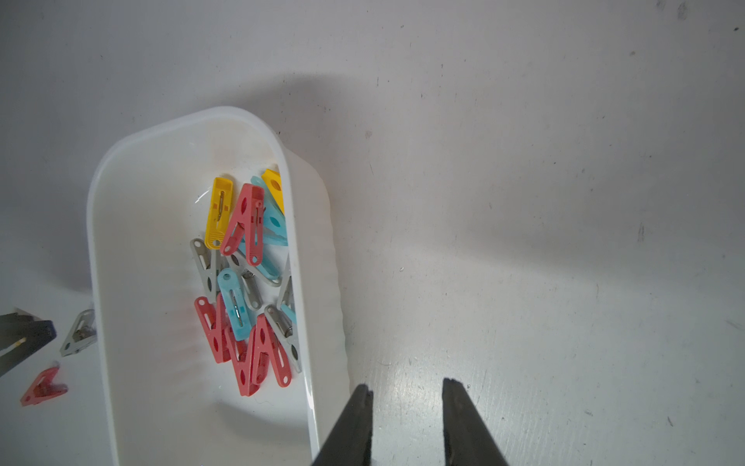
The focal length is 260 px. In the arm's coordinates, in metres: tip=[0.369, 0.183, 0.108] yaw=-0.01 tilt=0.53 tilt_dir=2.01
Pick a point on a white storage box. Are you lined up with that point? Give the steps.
White storage box: pixel (182, 418)
Where the gripper would land: (418, 317)
Error right in the picture ~ -0.182 m
Error up in the picture ~ -0.081 m
Picture right, in the arm's axes = (cos(yaw), sin(yaw)) = (cos(-0.01), sin(-0.01)) = (1.000, -0.010)
Picture up, in the arm's axes = (-sin(yaw), cos(yaw)) = (0.010, 1.000)
Move = error right * picture right + error up * picture up = -0.182 * (1.000, -0.010) + (-0.081) * (0.010, 1.000) = (-0.183, -0.079) m
New position = tip + move = (0.369, 0.183) + (-0.183, -0.079) = (0.186, 0.104) m
Distance to move = sqrt((-0.183)**2 + (-0.079)**2) = 0.199 m
Lined up (within 0.02 m)? 0.199 >= 0.02, so no
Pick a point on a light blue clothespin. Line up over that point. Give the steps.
Light blue clothespin: pixel (241, 319)
Where the gripper would land: (418, 317)
Error right in the picture ~ -0.137 m
Error up in the picture ~ -0.008 m
Picture right, in the arm's axes = (cos(yaw), sin(yaw)) = (cos(-0.01), sin(-0.01)) = (1.000, -0.010)
Picture up, in the arm's axes = (-sin(yaw), cos(yaw)) = (0.010, 1.000)
Move = error right * picture right + error up * picture up = -0.137 * (1.000, -0.010) + (-0.008) * (0.010, 1.000) = (-0.137, -0.007) m
New position = tip + move = (0.369, 0.183) + (-0.137, -0.007) = (0.232, 0.176) m
Distance to move = sqrt((-0.137)**2 + (-0.007)**2) = 0.137 m
Lined up before the move (within 0.02 m)? 0.137 >= 0.02, so no
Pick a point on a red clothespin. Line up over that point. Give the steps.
Red clothespin: pixel (246, 217)
Where the gripper would land: (418, 317)
Error right in the picture ~ -0.126 m
Error up in the picture ~ 0.066 m
Picture right, in the arm's axes = (cos(yaw), sin(yaw)) = (cos(-0.01), sin(-0.01)) = (1.000, -0.010)
Picture up, in the arm's axes = (-sin(yaw), cos(yaw)) = (0.010, 1.000)
Move = error right * picture right + error up * picture up = -0.126 * (1.000, -0.010) + 0.066 * (0.010, 1.000) = (-0.125, 0.067) m
New position = tip + move = (0.369, 0.183) + (-0.125, 0.067) = (0.244, 0.250) m
Distance to move = sqrt((-0.125)**2 + 0.067**2) = 0.142 m
Lined up before the move (within 0.02 m)? 0.142 >= 0.02, so no
